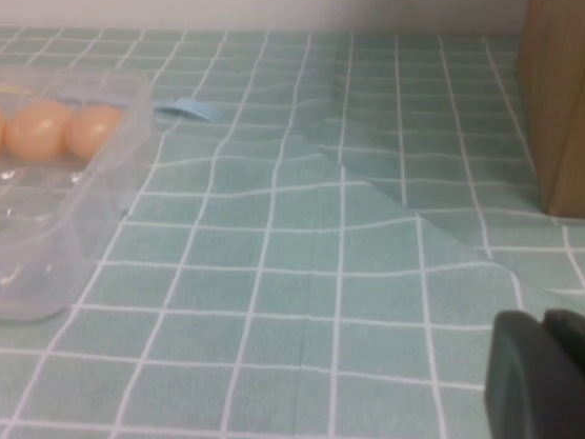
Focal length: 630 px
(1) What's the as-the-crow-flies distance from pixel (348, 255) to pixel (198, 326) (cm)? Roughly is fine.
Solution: approximately 10 centimetres
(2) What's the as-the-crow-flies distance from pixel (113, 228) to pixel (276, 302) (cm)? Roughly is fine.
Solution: approximately 12 centimetres
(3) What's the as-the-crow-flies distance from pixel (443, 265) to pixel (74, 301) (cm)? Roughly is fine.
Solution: approximately 20 centimetres
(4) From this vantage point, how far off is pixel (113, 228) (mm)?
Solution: approximately 381 millimetres
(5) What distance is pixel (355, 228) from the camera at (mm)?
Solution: approximately 387 millimetres
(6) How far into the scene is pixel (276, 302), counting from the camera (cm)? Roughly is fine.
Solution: approximately 34 centimetres
